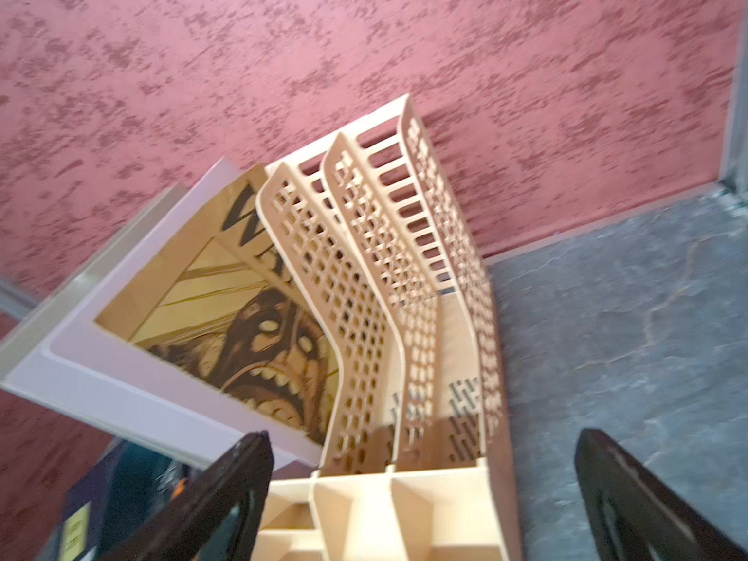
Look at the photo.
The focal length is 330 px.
Input: How far to go forward till I'm level with the beige slotted file organiser at pixel column 357, row 208 (meters)? Round it.
Output: 0.30
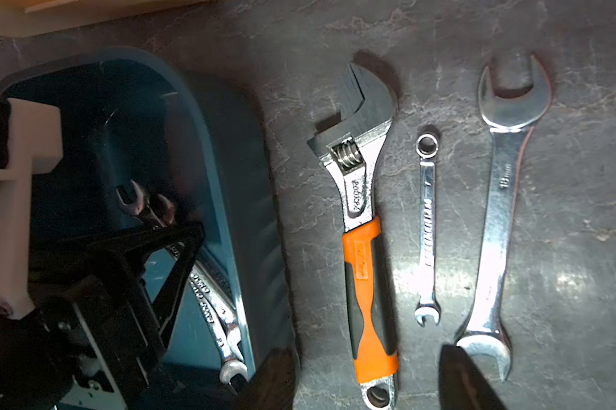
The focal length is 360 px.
Input: How far to go forward till I'm level with the small combination wrench at pixel column 213, row 301 (meters)? Round it.
Output: 0.13
